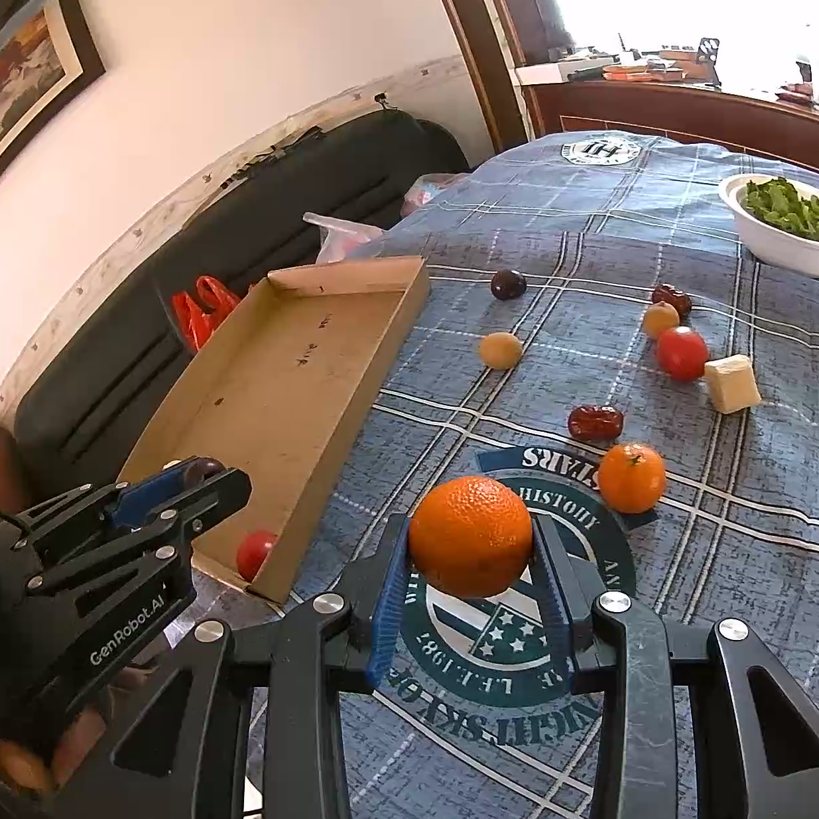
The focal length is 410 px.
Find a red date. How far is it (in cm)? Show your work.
Location: (595, 421)
Opposite edges: (567, 423), (623, 423)
Size in pixels = 623 - 567 = 56 px
Actual size ~ 3.1 cm
Depth = focal length * actual size / size in pixels = 410 * 3.1 / 56 = 22.7 cm
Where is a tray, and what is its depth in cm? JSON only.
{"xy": [298, 388], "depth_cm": 31.6}
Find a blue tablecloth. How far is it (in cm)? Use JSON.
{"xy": [788, 561], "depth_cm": 14.2}
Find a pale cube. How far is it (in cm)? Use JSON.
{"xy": [731, 383], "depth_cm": 18.9}
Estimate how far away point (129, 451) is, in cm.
95.3
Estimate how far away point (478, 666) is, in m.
0.163
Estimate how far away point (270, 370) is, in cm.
34.2
